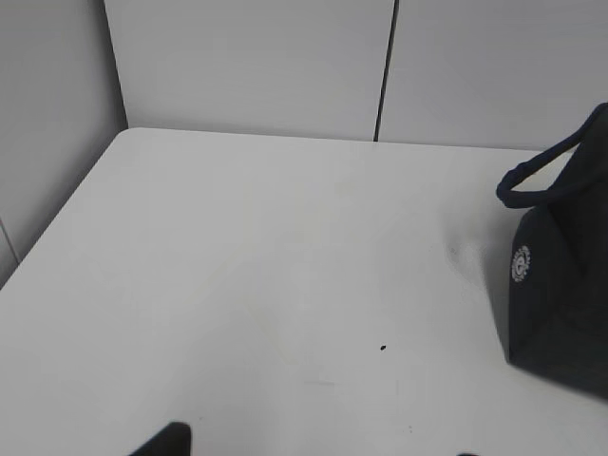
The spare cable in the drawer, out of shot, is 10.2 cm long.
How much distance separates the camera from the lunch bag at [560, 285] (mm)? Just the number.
358

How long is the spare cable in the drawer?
10.2 cm

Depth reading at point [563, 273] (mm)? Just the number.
360

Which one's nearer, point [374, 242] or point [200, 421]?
point [200, 421]

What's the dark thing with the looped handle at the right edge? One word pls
Bag

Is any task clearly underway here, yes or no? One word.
No

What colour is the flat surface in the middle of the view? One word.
White

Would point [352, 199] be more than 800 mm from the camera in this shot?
no

